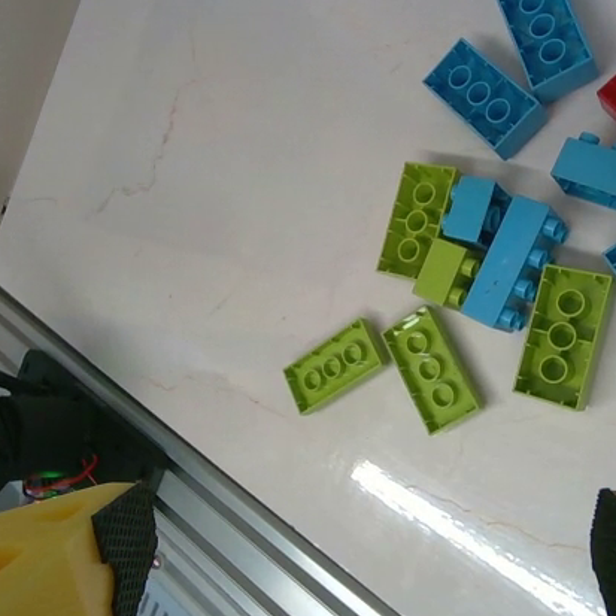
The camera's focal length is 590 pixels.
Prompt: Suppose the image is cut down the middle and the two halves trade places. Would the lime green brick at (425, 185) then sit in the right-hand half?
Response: no

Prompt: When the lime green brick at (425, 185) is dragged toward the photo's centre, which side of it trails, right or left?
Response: right

